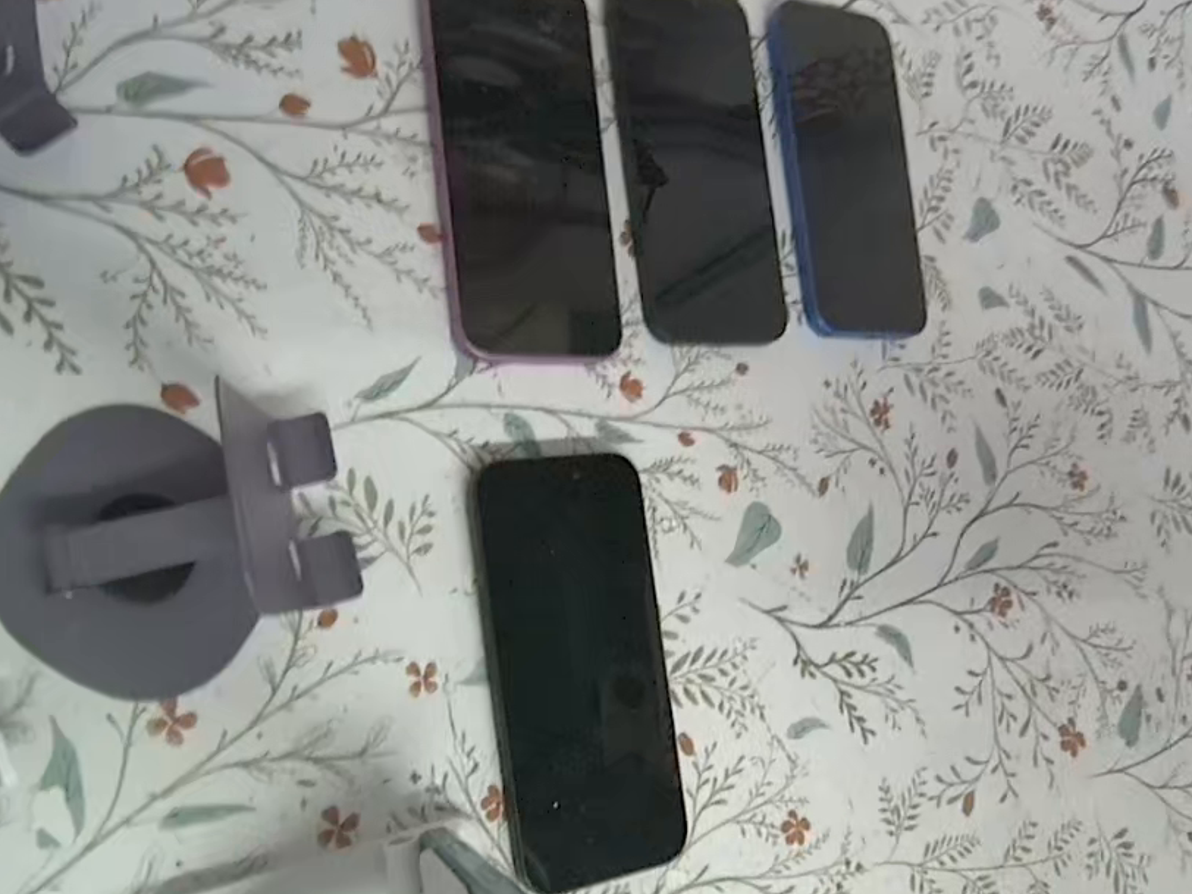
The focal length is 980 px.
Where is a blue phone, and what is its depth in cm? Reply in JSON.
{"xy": [837, 93], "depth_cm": 45.9}
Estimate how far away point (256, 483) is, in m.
0.284
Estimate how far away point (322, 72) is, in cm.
35.6
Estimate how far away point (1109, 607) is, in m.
0.513
